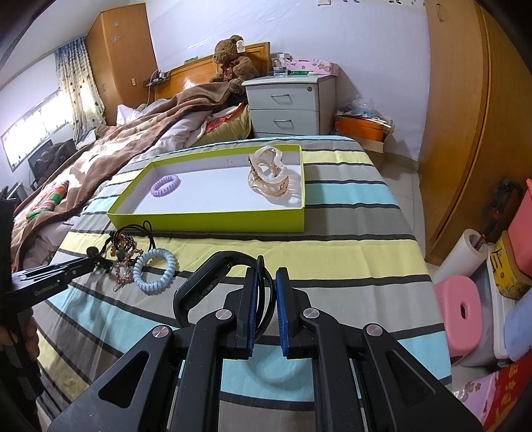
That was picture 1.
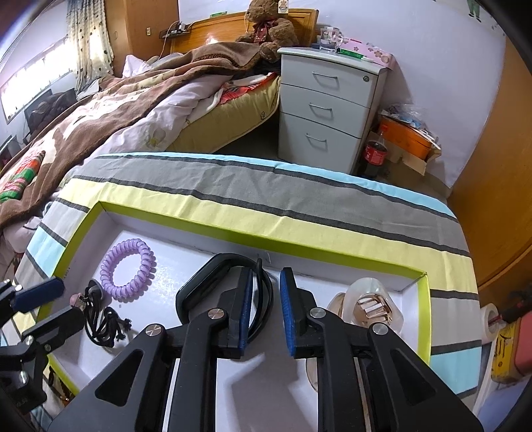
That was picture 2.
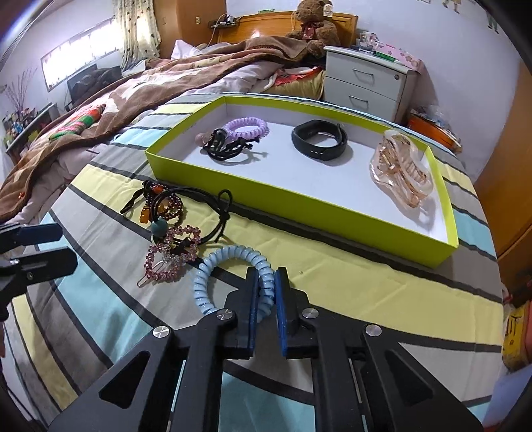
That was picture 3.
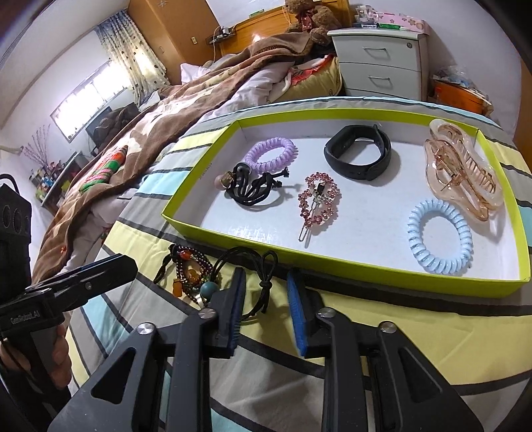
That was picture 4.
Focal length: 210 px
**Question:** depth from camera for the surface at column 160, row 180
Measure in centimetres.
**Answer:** 29 centimetres

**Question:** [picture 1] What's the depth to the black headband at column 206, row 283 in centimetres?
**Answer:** 12 centimetres

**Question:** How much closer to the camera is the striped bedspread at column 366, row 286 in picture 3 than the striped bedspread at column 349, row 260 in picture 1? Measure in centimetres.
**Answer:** 6 centimetres

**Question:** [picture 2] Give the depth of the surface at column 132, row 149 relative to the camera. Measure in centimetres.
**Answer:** 41 centimetres

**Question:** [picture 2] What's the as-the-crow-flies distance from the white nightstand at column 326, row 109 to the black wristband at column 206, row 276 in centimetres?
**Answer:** 80 centimetres

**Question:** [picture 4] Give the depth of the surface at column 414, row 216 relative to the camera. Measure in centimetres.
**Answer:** 11 centimetres

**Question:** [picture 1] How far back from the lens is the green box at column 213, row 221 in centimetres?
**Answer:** 21 centimetres

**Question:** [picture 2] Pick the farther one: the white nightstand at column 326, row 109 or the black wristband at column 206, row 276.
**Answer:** the white nightstand

